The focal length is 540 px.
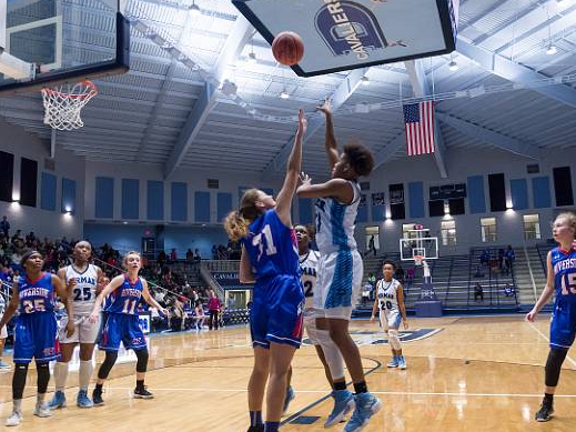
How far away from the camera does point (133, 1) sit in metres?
16.1

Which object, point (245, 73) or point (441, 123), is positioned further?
point (441, 123)

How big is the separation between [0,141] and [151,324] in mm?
10929

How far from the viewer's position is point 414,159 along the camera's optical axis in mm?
33068

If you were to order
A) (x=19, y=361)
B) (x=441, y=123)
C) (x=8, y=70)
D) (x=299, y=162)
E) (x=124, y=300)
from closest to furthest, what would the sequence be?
(x=299, y=162)
(x=19, y=361)
(x=124, y=300)
(x=8, y=70)
(x=441, y=123)

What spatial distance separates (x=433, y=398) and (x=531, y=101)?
21.0 m

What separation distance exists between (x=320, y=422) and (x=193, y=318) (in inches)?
702

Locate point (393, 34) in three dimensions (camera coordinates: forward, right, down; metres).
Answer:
(9.46, 1.85, -3.16)

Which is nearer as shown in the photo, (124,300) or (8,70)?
(124,300)

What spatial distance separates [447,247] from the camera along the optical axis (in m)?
32.1

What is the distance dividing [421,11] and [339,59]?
190cm

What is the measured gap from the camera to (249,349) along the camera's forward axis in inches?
486

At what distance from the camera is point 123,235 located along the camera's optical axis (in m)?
32.9

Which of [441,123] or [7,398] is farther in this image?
[441,123]

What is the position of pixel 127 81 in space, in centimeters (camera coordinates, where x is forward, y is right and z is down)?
(2056, -588, -493)

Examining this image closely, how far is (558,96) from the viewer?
68.5 ft

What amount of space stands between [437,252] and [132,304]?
1058 inches

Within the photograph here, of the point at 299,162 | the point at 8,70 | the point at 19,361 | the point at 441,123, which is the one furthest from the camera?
the point at 441,123

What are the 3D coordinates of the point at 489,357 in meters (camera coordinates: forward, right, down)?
(9.26, 3.56, 2.48)

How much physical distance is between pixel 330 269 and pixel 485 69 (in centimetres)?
1743

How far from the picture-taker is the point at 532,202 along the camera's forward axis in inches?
1199

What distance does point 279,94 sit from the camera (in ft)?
72.9

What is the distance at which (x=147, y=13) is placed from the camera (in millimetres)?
16581
